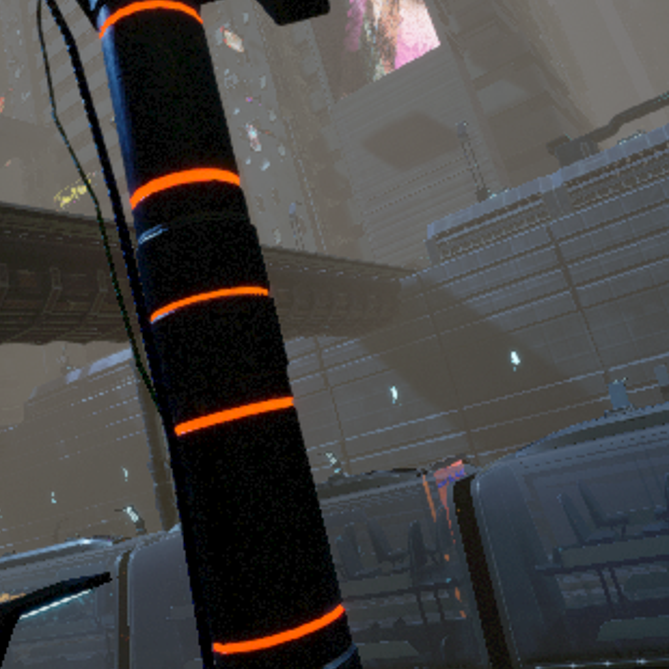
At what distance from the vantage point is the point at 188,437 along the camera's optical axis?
141 centimetres

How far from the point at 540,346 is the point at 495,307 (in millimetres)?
2311

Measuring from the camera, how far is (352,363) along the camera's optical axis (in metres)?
32.8

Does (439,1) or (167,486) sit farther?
(439,1)

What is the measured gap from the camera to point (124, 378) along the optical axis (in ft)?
136

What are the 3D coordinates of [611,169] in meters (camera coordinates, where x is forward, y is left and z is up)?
(27.27, -10.97, 6.73)

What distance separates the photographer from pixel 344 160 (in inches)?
1784

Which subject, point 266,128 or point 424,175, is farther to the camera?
point 266,128

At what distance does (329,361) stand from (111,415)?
1527 centimetres

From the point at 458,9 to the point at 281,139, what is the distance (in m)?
15.5

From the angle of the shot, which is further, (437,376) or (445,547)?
(437,376)

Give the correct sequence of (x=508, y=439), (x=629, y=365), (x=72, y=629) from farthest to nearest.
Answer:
(x=508, y=439), (x=629, y=365), (x=72, y=629)

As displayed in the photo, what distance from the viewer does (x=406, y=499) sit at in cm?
3158

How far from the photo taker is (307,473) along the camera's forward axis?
4.81ft

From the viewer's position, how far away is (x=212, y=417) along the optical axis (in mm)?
1393

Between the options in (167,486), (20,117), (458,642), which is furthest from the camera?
(20,117)

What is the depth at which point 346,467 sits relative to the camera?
3309 cm

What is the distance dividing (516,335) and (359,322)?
645cm

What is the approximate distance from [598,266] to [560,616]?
54.6ft

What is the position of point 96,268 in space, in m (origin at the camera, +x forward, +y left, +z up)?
(16.76, 5.92, 1.72)

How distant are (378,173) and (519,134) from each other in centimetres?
910

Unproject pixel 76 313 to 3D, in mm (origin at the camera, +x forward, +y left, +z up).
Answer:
(16506, 6240, 595)

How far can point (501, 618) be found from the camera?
38.0 feet
